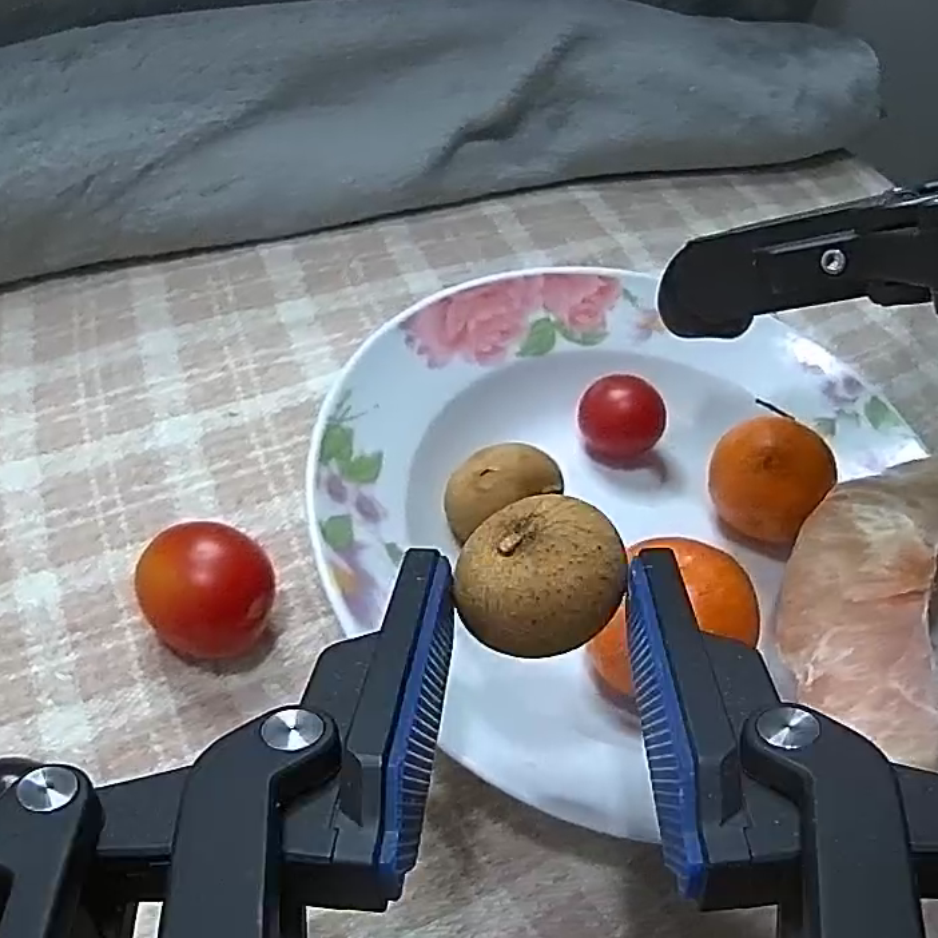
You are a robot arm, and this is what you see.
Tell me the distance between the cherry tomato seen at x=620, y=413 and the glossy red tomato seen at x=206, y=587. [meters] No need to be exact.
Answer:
0.12 m.
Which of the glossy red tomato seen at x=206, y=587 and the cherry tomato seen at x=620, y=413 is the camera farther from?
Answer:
The cherry tomato.
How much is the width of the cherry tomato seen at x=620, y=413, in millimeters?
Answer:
26 mm.
